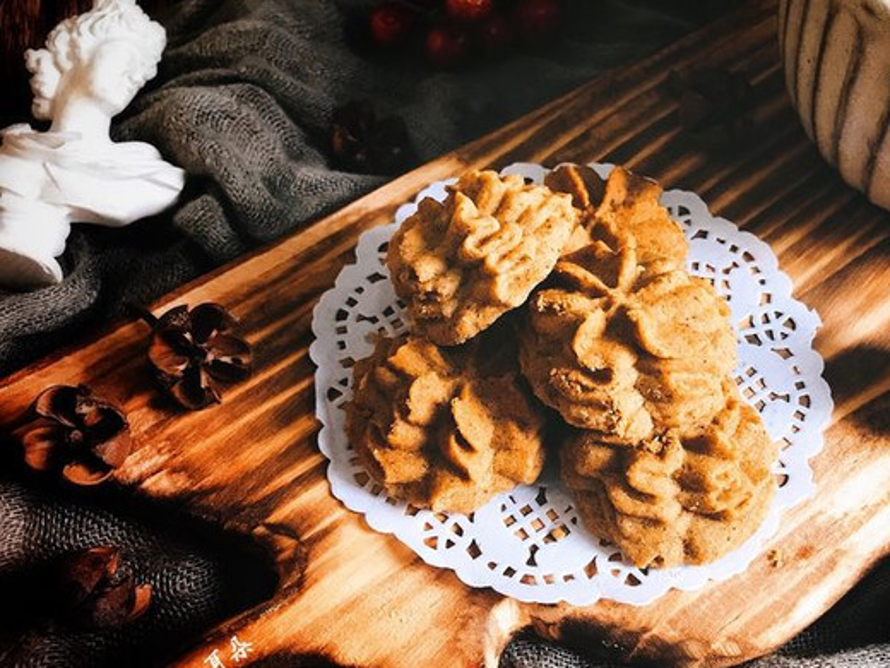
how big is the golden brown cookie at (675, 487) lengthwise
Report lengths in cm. 4.0 centimeters
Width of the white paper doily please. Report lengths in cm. 10.7 centimeters
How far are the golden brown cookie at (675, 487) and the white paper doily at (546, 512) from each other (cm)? 2.9 centimeters
